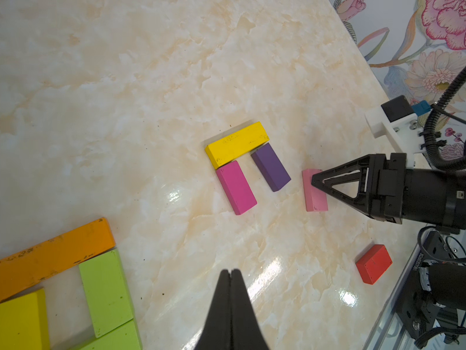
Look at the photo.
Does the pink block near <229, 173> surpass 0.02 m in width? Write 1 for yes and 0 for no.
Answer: 1
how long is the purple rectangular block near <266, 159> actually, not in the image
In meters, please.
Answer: 0.059
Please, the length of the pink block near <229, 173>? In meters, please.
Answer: 0.060
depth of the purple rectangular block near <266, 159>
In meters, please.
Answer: 0.271
